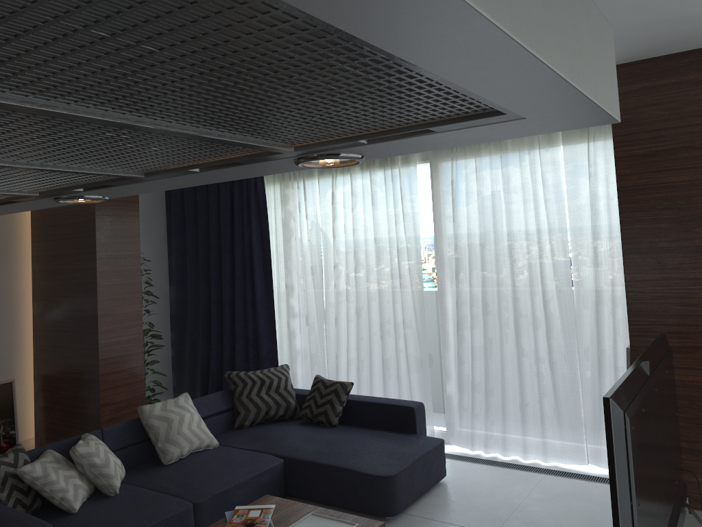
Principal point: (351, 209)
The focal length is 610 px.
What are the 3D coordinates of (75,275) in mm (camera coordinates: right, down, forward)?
(-2458, 590, 5407)

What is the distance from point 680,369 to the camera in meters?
2.73

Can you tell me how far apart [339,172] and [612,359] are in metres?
2.92

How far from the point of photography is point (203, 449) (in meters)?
4.47

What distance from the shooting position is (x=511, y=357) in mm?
4906

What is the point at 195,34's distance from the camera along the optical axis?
20 cm

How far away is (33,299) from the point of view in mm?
5785

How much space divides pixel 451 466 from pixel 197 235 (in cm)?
377

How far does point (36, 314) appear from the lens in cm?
575

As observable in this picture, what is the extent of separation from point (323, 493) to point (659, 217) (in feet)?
9.19

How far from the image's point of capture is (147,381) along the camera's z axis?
22.3 feet

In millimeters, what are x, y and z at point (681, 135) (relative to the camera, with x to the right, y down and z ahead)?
(1501, -336, 2754)

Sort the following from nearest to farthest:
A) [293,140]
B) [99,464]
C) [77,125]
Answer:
[77,125]
[293,140]
[99,464]

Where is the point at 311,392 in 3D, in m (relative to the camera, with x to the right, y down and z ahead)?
(-0.33, 1.55, 5.11)

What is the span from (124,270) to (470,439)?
3357mm

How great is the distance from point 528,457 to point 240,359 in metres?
3.10

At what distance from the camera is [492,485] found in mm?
4336

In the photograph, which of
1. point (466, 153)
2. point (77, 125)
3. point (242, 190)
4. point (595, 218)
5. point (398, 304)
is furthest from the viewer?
point (242, 190)

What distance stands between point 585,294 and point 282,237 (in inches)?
121

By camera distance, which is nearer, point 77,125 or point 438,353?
point 77,125

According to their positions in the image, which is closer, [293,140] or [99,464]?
[293,140]

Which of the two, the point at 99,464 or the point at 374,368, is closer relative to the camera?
the point at 99,464

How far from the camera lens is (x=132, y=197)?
5599 millimetres
